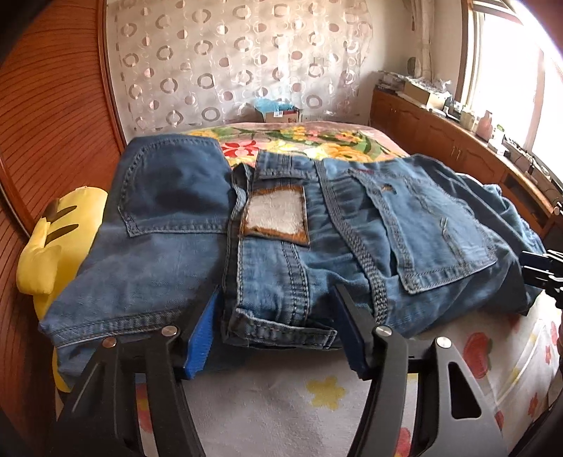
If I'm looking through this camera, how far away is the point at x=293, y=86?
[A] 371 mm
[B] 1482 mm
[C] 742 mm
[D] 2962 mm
[B]
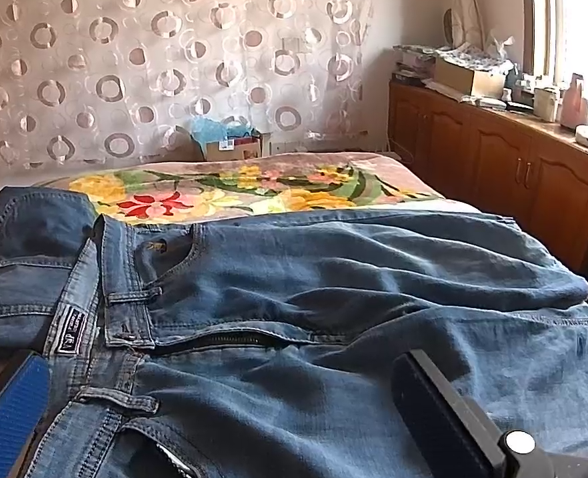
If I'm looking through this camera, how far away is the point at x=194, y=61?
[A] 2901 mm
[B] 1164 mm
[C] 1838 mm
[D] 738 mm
[C]
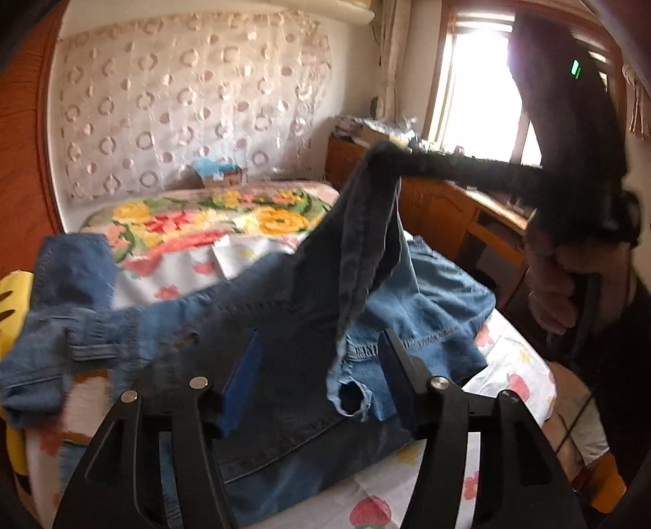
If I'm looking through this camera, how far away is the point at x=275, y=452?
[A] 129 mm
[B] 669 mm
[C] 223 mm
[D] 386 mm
[A]
